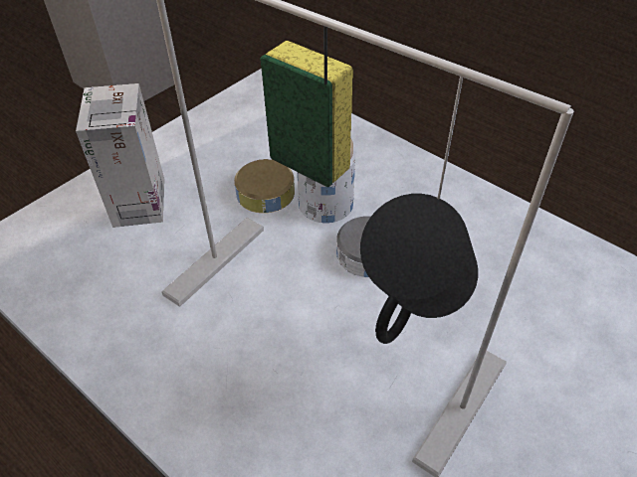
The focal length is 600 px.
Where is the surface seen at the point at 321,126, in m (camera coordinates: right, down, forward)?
(0.003, -0.094, 0.503)

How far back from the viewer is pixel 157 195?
82.9cm

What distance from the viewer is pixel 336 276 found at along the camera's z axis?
30.66 inches

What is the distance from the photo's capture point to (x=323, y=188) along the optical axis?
78.7cm

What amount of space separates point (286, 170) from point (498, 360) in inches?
15.48

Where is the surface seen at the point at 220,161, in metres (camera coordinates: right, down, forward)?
(-0.151, -0.119, 0.935)

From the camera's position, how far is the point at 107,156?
0.752 m

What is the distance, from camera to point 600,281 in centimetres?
76.8

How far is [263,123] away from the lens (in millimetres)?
999

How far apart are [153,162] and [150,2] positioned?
1.701 meters

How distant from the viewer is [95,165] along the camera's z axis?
759mm

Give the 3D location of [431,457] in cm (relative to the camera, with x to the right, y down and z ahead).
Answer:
(11.4, 22.2, 60.4)

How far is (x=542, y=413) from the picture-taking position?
0.646 m

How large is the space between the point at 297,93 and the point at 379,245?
0.471 feet

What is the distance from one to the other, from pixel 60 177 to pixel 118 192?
1.545m

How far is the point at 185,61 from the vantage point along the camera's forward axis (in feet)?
8.860

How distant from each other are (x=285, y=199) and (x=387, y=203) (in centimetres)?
38.2

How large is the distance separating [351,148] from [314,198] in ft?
0.278
